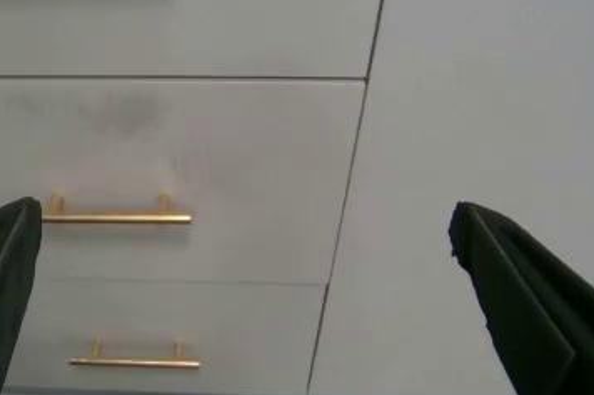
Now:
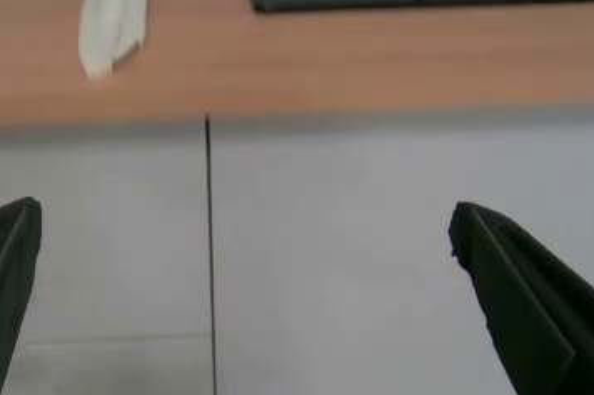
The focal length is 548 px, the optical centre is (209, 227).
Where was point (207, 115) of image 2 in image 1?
out of view
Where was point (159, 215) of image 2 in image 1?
out of view
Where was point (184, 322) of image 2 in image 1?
[331, 67]
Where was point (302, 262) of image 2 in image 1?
out of view
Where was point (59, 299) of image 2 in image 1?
[202, 9]
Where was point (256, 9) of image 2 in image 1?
out of view
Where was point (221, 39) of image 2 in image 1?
out of view
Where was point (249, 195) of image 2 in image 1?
out of view
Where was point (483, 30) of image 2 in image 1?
out of view
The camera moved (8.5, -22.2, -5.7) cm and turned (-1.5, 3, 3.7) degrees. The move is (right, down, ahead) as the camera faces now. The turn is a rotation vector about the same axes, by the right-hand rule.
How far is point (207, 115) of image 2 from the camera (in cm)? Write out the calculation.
In image 1: out of view, so can't triangulate
Estimated depth ≈ 32.4 cm
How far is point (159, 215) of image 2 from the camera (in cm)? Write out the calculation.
In image 1: out of view, so can't triangulate
Estimated depth ≈ 38.3 cm
